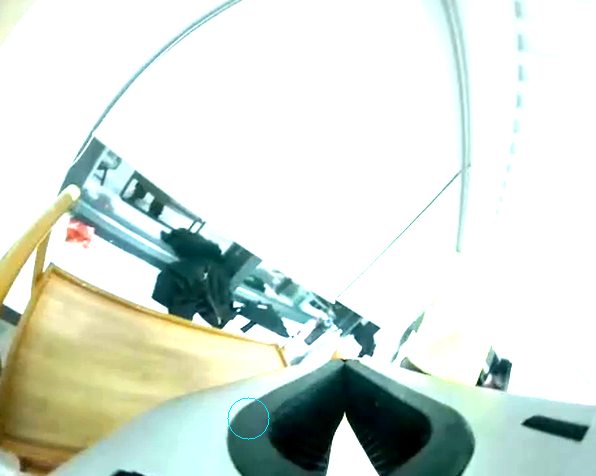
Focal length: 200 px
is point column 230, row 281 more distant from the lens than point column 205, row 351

Yep

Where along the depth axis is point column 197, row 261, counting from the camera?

97.7 cm

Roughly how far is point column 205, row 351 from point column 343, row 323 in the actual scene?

210.7 cm

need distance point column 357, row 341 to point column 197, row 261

214.1 cm

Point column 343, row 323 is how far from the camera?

223.5 cm

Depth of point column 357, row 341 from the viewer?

226.2 cm

